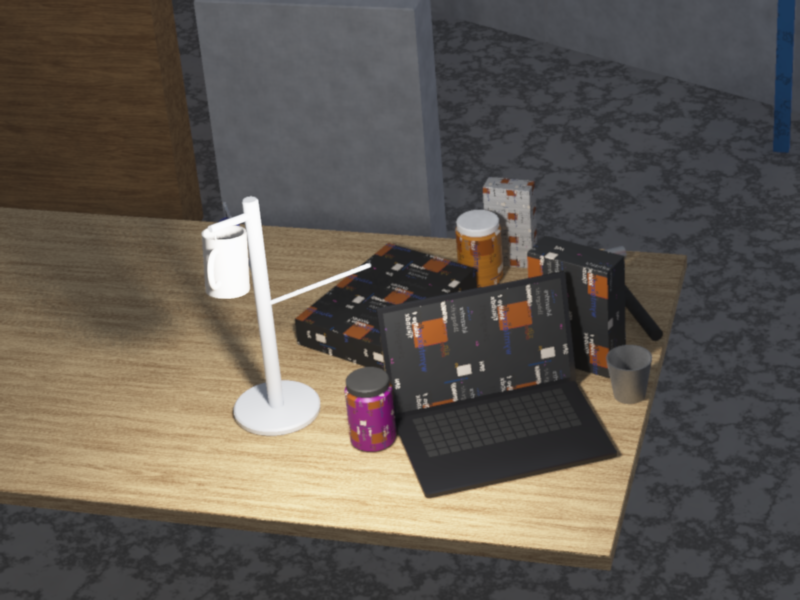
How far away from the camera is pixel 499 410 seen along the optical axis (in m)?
3.321

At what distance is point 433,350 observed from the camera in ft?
10.830

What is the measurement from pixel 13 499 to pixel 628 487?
1013 millimetres

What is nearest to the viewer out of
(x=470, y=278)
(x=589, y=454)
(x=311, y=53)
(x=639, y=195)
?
(x=589, y=454)

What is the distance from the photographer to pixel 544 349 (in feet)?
10.981

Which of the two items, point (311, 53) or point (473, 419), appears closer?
point (473, 419)

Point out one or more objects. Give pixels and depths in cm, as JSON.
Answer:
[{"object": "box", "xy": [378, 285], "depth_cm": 360.0}, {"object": "jar", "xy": [370, 409], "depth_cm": 321.8}]

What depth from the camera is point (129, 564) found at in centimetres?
446.4

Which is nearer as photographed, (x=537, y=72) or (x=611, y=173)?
(x=611, y=173)

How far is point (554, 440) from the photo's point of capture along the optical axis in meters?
3.241

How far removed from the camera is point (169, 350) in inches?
140.67

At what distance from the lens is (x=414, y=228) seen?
16.451 ft

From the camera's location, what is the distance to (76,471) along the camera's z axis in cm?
328.6

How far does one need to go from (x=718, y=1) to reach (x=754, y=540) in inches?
87.73

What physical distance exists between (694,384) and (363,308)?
1.581m

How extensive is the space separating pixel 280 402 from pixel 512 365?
401mm

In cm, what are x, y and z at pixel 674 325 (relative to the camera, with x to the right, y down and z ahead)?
(71.4, 6.6, 511.6)

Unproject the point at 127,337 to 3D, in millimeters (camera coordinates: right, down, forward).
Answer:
(-501, 69, 3620)
